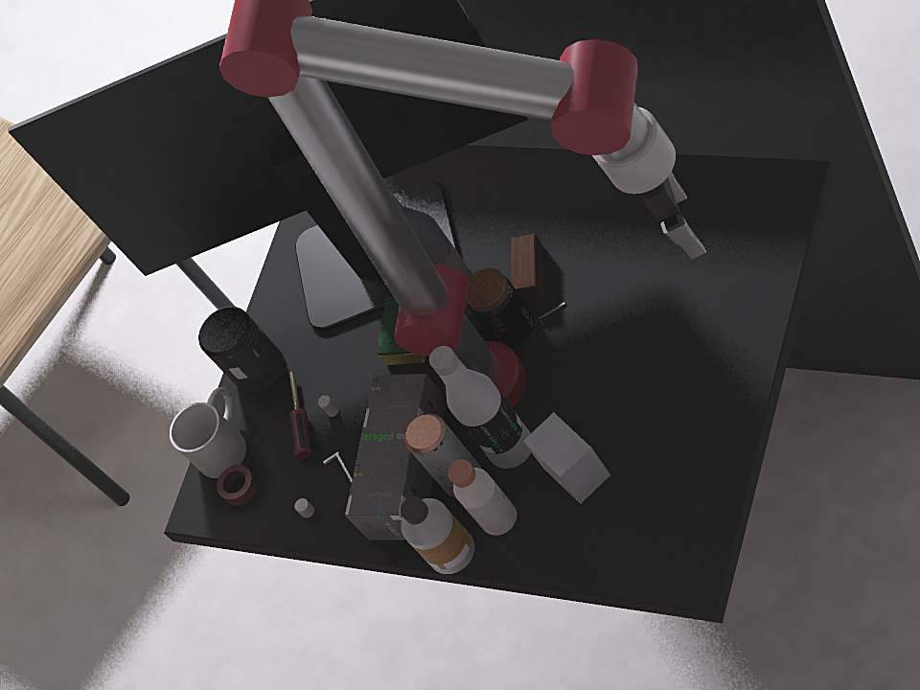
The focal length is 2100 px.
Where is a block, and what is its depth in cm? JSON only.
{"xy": [528, 267], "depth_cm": 266.6}
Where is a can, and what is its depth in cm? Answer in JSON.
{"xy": [436, 448], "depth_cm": 246.9}
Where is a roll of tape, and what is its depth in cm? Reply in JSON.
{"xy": [243, 492], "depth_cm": 267.8}
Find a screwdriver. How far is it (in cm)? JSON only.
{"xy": [299, 425], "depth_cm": 269.0}
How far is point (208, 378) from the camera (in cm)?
382.2
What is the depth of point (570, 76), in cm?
202.1
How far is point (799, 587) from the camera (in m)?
3.197
